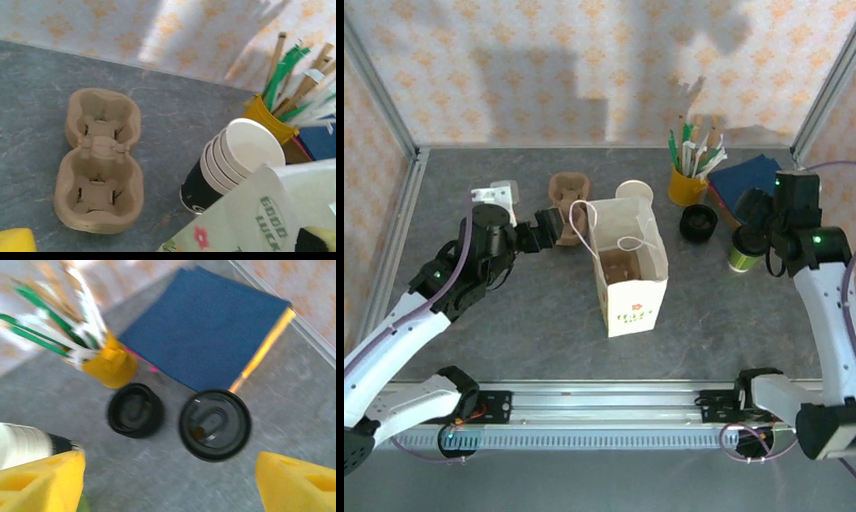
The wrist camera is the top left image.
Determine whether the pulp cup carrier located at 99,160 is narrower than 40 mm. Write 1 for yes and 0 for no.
0
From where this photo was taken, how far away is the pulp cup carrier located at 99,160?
roughly 363 mm
